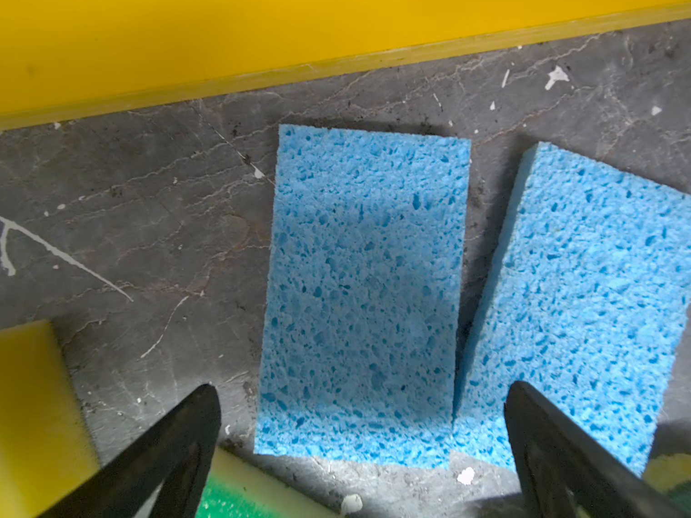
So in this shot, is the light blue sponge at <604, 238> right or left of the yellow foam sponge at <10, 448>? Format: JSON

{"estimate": "right"}

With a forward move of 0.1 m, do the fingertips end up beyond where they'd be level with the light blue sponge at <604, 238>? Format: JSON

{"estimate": true}

